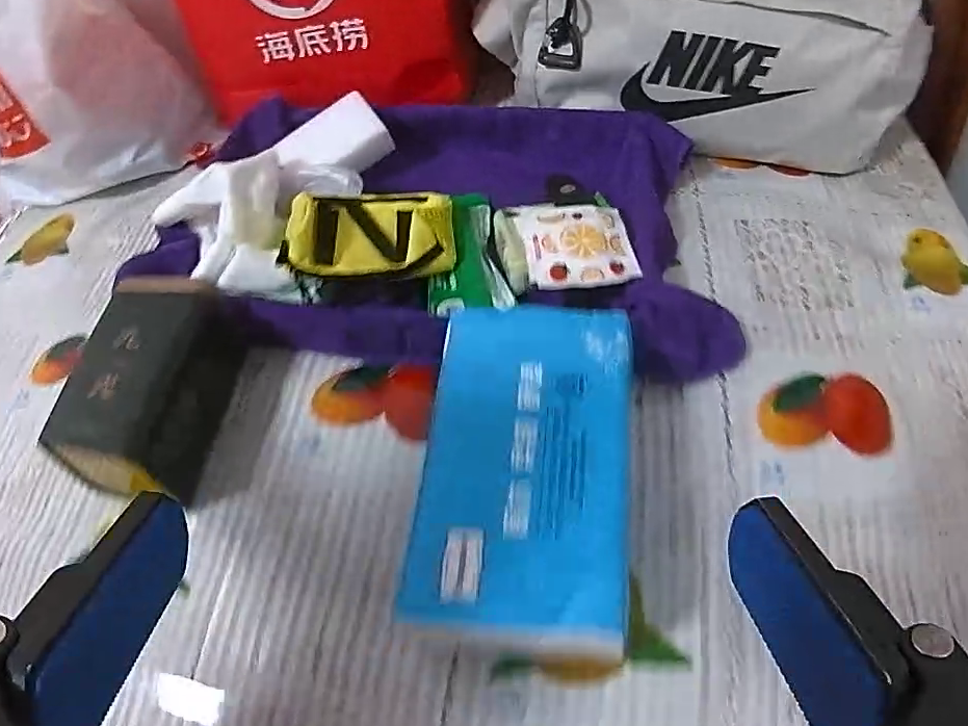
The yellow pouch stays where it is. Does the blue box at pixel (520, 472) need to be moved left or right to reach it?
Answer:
left
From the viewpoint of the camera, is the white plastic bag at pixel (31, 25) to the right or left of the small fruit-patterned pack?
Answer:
left
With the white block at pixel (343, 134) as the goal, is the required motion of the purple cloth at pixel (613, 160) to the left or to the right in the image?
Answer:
left
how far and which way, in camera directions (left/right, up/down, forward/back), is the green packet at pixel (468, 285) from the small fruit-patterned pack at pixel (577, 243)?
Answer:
2.5 in left, then 0.9 in down, then 0.8 in forward
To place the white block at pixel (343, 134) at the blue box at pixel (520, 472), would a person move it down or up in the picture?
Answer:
down
